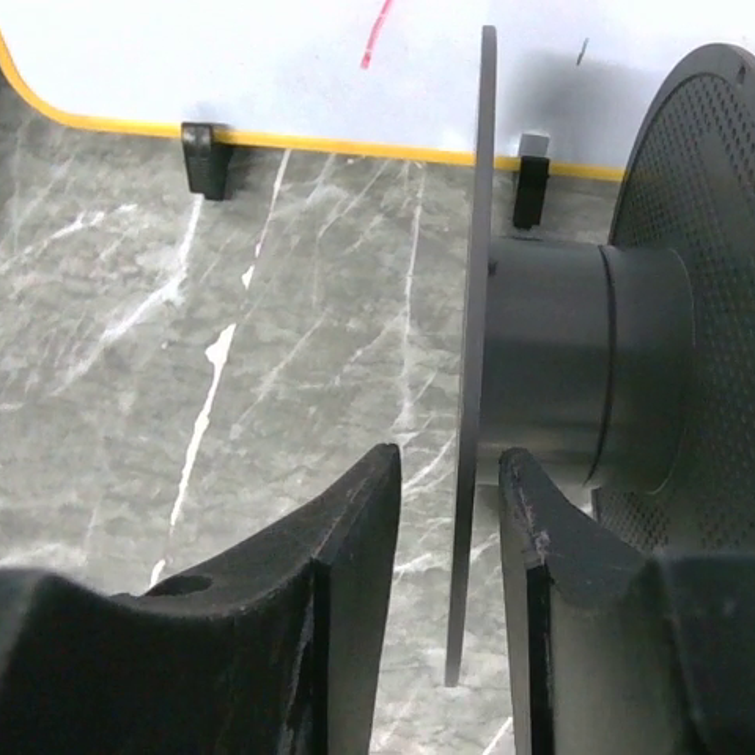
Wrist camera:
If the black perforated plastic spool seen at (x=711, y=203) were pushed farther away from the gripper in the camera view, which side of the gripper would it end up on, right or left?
Right
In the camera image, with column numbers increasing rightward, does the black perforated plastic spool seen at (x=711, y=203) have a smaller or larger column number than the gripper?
Larger
